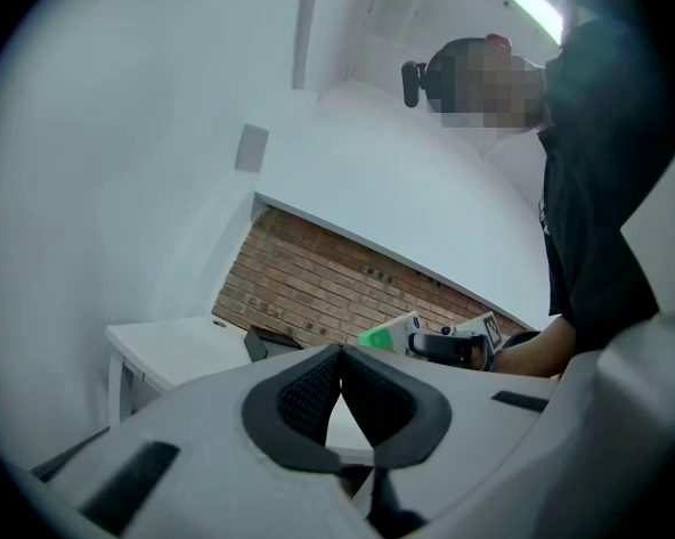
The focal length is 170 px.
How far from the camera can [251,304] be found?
2.771 feet

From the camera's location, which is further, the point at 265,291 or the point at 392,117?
the point at 392,117

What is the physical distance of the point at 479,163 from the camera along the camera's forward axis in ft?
4.44

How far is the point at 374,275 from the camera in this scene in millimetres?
1019

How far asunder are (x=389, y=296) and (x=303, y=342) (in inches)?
21.94

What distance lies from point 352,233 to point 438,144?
1326 mm

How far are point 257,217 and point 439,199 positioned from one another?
1.22m

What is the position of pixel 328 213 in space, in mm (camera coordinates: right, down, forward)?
(-45, -289, 857)

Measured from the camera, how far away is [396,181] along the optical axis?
994mm

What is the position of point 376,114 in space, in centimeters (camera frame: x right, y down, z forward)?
(32.8, -129.1, 110.3)

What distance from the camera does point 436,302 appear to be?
3.551 ft

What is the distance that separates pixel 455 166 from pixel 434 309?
4.128ft

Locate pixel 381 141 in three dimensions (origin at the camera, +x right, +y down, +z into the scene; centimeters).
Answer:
(31.8, -92.2, 103.9)

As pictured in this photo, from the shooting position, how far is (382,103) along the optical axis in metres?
1.17

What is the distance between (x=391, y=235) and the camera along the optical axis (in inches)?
36.10

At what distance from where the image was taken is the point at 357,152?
38.16 inches

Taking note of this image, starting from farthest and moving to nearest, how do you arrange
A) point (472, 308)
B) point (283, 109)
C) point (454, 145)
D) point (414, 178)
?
point (454, 145)
point (472, 308)
point (414, 178)
point (283, 109)

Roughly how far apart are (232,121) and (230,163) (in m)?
0.21

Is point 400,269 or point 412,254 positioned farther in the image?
point 400,269

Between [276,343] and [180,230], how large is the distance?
2.056 feet

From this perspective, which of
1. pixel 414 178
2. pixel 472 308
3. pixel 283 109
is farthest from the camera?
pixel 472 308

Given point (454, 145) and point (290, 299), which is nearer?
point (290, 299)

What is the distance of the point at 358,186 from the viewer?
0.92m
